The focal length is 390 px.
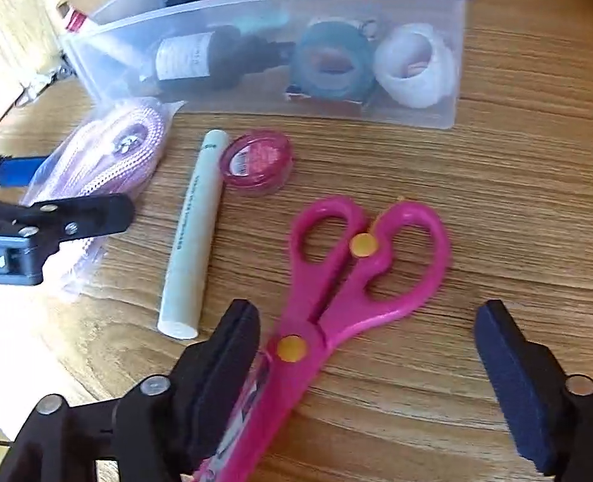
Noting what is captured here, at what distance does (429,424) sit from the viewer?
0.104 m

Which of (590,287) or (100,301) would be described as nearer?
(590,287)

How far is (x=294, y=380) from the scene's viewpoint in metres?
0.118

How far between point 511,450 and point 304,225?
11.2 centimetres

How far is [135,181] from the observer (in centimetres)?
19.0

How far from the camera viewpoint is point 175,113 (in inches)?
9.60

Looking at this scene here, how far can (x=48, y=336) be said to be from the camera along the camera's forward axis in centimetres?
16.3

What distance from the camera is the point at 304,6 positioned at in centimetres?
14.4

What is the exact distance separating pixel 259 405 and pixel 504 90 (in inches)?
7.67

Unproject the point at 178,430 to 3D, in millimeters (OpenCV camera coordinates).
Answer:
(-25, 38, 70)

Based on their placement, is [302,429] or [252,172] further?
[252,172]

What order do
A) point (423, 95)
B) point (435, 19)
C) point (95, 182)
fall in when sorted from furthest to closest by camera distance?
point (95, 182)
point (423, 95)
point (435, 19)

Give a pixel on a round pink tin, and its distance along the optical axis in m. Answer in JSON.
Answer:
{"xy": [259, 161], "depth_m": 0.177}

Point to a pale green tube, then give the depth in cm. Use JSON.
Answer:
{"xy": [192, 234], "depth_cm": 15.5}

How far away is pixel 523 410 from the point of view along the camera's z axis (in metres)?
0.068

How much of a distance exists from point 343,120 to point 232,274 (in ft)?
0.328

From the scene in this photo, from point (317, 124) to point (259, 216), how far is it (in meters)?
0.064

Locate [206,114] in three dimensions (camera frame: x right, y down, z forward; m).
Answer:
(-0.059, -0.078, 0.234)

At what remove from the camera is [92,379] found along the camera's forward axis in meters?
0.143
